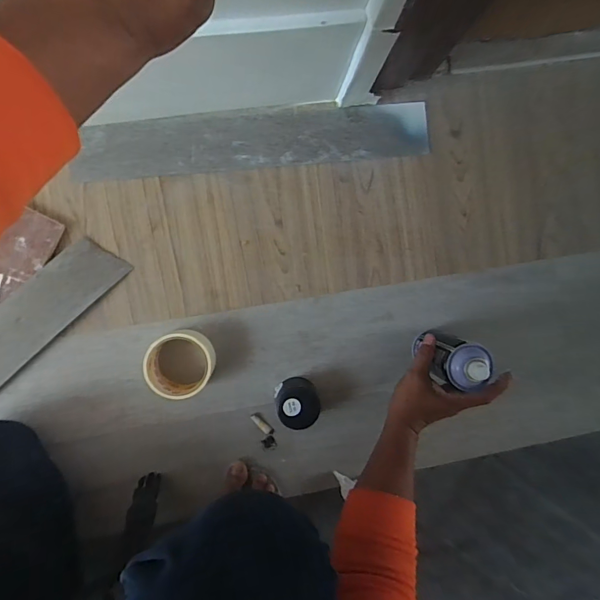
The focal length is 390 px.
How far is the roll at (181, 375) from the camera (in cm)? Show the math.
Edges: (142, 365), (216, 365)
True size ≈ 10.6 cm
Size in the image = 216 - 142 = 74 px
Depth = focal length * true size / size in the image = 390 * 10.6 / 74 = 55.9 cm
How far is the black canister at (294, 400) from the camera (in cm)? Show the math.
Edges: (297, 376), (297, 430)
True size ≈ 8.1 cm
Size in the image = 430 - 376 = 54 px
Depth = focal length * true size / size in the image = 390 * 8.1 / 54 = 58.5 cm
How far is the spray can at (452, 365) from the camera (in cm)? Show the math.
Edges: (411, 350), (493, 375)
True size ≈ 11.9 cm
Size in the image = sqrt((493 - 411)^2 + (375 - 350)^2) = 86 px
Depth = focal length * true size / size in the image = 390 * 11.9 / 86 = 54.0 cm
